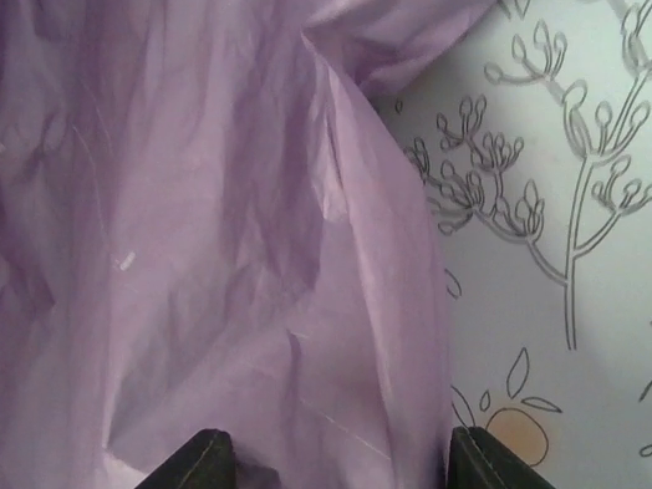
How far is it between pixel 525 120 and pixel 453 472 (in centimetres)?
7.6

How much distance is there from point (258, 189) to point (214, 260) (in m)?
0.021

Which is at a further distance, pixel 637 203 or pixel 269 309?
pixel 269 309

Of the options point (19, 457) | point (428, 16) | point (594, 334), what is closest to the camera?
point (594, 334)

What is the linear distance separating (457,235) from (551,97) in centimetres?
3.6

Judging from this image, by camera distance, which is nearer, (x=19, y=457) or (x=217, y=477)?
(x=217, y=477)

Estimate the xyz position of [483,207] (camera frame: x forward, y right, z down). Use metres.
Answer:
(0.119, 0.035, -0.008)

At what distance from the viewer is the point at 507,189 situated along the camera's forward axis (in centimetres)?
11.7

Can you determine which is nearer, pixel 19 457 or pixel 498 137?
pixel 498 137

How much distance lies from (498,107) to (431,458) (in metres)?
0.078

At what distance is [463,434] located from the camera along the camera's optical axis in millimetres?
87

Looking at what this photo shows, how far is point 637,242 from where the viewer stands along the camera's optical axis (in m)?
0.102

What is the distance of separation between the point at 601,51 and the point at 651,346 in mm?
61

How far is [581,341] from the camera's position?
10.4 centimetres

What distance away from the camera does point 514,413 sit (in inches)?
4.27

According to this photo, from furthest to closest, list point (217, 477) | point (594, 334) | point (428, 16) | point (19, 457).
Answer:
point (19, 457)
point (428, 16)
point (594, 334)
point (217, 477)

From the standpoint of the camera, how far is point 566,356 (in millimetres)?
105

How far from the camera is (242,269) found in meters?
0.132

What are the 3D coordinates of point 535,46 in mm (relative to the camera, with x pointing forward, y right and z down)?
(119, 47, -44)

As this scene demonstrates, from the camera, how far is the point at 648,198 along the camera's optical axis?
0.335 ft

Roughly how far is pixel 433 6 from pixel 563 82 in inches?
1.36

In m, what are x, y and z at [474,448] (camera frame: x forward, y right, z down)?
(0.081, 0.023, 0.032)

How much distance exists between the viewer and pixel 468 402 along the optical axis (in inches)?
4.48
